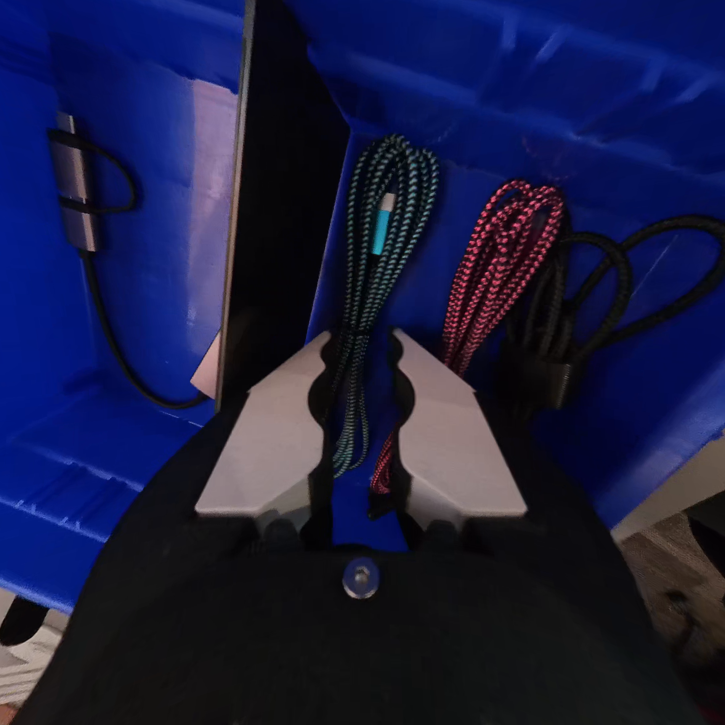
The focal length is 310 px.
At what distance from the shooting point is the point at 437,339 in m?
0.149

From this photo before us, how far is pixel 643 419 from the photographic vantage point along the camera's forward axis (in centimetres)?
10.6

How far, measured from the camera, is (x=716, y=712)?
3.982ft

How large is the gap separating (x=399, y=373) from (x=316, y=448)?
0.041m

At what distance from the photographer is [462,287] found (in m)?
0.116

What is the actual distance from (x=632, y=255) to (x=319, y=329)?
0.445 feet

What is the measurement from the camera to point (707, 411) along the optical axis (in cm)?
9.2

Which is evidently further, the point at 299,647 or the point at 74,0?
the point at 74,0

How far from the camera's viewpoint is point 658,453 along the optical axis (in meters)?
0.102

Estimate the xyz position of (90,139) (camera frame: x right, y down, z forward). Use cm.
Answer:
(-12.4, -10.2, 14.1)

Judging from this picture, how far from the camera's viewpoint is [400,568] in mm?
50

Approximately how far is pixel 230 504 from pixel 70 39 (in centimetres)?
19.1

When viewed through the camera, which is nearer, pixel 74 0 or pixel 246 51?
pixel 246 51

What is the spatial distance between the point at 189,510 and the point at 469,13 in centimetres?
10.2

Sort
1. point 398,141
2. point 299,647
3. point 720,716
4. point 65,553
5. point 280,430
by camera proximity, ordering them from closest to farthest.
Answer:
point 299,647, point 280,430, point 398,141, point 65,553, point 720,716

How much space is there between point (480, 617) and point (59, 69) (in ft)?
0.764

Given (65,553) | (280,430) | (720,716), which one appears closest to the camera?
(280,430)

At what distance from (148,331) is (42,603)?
0.424ft

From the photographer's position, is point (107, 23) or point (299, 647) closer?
point (299, 647)

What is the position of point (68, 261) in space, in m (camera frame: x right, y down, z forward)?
(-0.156, -0.054, 0.164)

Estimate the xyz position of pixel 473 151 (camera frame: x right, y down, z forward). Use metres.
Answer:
(0.037, -0.070, 0.102)

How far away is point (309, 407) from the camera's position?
3.50 inches

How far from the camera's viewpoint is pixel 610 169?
0.083 m
